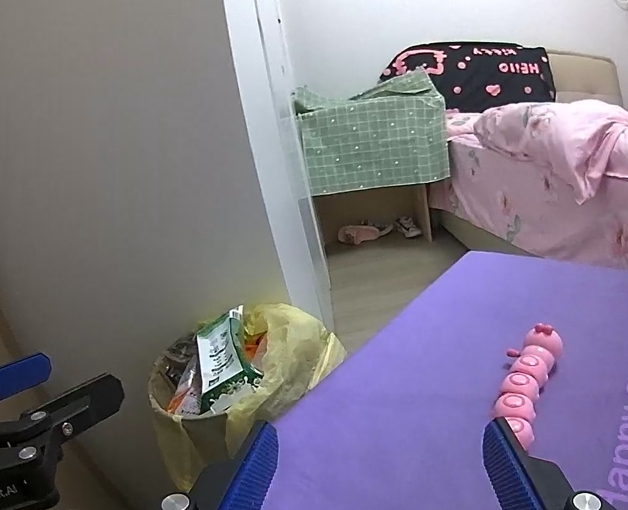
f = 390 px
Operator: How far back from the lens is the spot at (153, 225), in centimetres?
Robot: 49.8 cm.
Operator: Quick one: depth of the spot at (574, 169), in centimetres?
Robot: 66.9 cm.
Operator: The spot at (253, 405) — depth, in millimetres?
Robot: 350 mm.
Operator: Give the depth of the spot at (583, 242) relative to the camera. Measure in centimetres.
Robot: 78.4 cm.
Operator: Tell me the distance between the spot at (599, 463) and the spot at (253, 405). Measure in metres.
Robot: 0.304 m.
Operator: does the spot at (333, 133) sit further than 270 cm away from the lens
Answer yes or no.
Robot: No.
